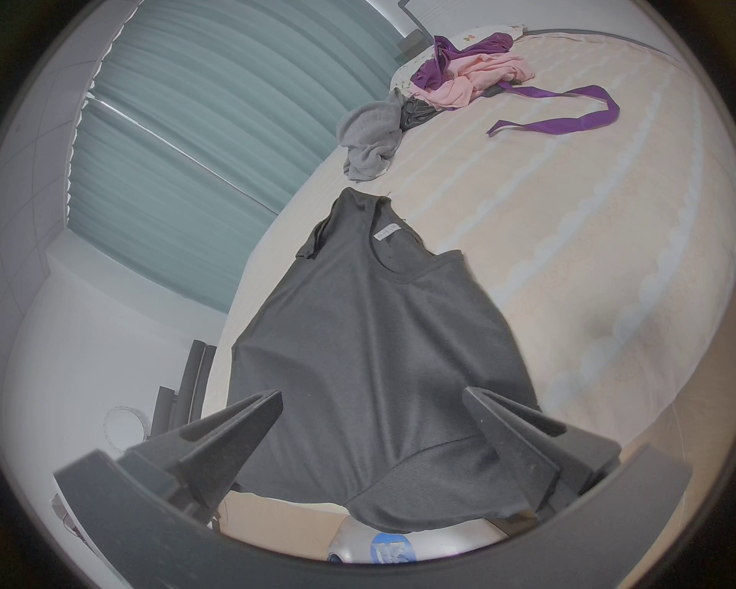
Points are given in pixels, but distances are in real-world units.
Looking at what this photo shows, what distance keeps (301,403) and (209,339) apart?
2587 mm

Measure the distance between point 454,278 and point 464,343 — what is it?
0.180 ft

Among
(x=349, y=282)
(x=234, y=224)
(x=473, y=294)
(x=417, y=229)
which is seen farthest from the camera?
(x=234, y=224)

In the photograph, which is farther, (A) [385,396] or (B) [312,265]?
(B) [312,265]

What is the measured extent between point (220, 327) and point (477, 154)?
290.3cm

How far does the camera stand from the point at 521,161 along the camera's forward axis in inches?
6.06

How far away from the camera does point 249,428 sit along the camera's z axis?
6.2 centimetres

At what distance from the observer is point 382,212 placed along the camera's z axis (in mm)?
284

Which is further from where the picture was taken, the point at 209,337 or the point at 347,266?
the point at 209,337

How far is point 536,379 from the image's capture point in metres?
0.09

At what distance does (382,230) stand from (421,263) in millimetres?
91

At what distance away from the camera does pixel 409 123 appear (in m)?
0.38

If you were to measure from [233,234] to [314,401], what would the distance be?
1951 mm

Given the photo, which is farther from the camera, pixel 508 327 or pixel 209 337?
pixel 209 337

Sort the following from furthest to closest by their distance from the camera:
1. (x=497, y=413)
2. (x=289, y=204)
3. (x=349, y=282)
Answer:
(x=289, y=204) → (x=349, y=282) → (x=497, y=413)

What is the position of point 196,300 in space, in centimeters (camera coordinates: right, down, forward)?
(-215.5, 6.3, 203.5)

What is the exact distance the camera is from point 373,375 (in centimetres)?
17.3

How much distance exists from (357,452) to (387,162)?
46.1 cm

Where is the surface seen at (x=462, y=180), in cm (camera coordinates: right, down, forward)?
(11.5, -13.8, 20.4)

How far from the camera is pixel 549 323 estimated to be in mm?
98

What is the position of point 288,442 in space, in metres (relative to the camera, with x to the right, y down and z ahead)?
(-0.103, 0.192, 0.212)

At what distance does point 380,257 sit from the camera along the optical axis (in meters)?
0.24

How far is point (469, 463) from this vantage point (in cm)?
9.0
